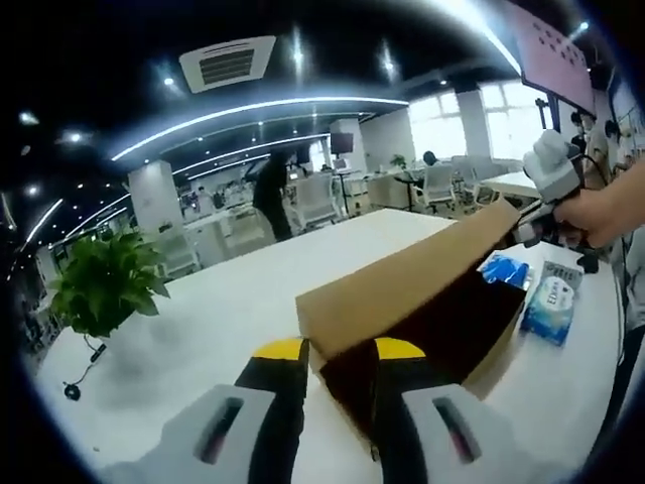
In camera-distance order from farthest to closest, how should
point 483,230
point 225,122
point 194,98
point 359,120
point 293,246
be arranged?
1. point 359,120
2. point 225,122
3. point 194,98
4. point 293,246
5. point 483,230

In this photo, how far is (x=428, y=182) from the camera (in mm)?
2669

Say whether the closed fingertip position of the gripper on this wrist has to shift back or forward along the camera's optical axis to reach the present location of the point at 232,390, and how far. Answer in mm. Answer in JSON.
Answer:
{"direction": "back", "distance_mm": 68}

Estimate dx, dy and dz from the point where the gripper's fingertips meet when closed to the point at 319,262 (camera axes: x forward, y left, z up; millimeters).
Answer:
(558, 46, -5)

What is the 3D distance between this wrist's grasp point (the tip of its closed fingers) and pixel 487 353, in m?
0.284

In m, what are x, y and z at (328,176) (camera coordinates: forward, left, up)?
(2.441, 0.085, 0.813)

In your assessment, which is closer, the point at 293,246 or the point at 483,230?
the point at 483,230

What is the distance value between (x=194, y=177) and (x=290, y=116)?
10.281ft

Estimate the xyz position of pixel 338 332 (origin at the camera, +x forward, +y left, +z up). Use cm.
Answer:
(10.6, -0.2, -4.6)

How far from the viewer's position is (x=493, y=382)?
0.186 meters

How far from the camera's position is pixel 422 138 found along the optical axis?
447.4 centimetres

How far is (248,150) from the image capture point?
17.005 ft

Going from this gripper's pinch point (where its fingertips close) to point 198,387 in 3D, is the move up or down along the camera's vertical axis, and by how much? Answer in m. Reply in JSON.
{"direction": "down", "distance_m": 0.206}

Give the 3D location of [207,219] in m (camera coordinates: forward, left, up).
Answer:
(2.919, 2.028, 0.414)

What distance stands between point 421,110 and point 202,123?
16.386 ft

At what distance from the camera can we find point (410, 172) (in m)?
3.450

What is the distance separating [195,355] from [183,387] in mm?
94

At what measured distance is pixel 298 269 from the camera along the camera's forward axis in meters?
0.657

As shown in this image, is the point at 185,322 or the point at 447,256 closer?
the point at 447,256

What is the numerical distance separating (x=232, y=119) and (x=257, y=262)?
4415mm

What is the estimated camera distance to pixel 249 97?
9.113 feet

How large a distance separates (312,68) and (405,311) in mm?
3690

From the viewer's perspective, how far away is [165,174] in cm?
380.1

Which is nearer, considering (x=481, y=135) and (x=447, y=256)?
(x=447, y=256)

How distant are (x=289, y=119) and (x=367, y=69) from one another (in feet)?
8.831

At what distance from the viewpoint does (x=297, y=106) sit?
407.0cm

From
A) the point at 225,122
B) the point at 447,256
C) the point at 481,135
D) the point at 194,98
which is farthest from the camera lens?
the point at 225,122
